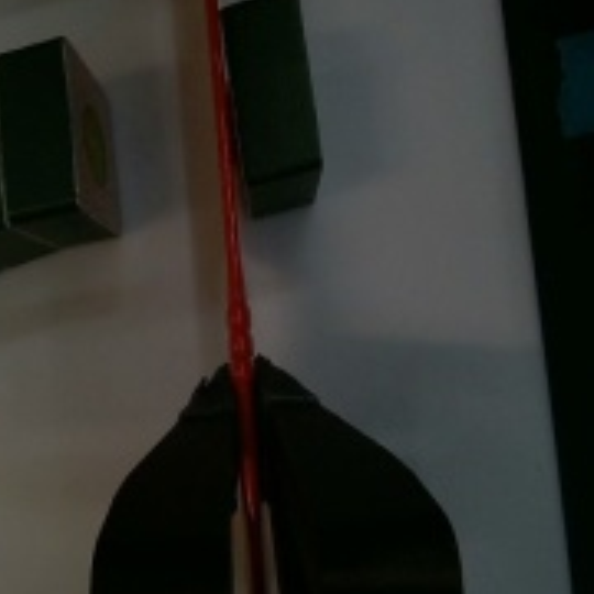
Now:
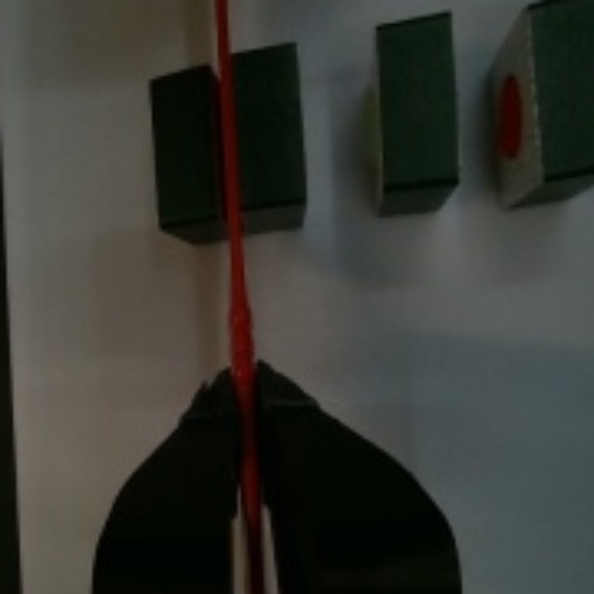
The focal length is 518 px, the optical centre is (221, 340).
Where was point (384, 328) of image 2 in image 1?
[123, 344]
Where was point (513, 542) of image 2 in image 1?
hidden
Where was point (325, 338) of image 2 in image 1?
[69, 361]
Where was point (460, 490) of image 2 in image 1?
hidden
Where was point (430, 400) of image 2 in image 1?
[171, 409]
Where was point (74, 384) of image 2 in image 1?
out of view
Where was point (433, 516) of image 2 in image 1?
on the gripper
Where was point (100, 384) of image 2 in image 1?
out of view
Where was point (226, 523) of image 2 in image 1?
on the gripper
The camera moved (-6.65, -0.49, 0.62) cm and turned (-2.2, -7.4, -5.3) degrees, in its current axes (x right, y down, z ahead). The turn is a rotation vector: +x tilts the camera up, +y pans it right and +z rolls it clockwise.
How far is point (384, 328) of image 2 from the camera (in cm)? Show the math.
In image 1: (123, 344)
Lens distortion: small
Without the rotation = (123, 344) rotated by (2.2, 7.4, 5.3) degrees = (192, 318)
Shift in x = 192 − 384 = -192 px
Pixels from centre = 192 − 221 = -29 px
Depth = (focal length × move right − pixels from centre × move ahead) ÷ shift = (518 × (-6.65) − (-29) × 0.62) ÷ (-192) = (-3444.7 − (-17.98)) ÷ (-192) = -3426.72 ÷ (-192) = 17.8 cm
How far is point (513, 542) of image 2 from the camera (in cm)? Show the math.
In image 1: hidden, so can't triangulate
Depth ≈ 16.9 cm
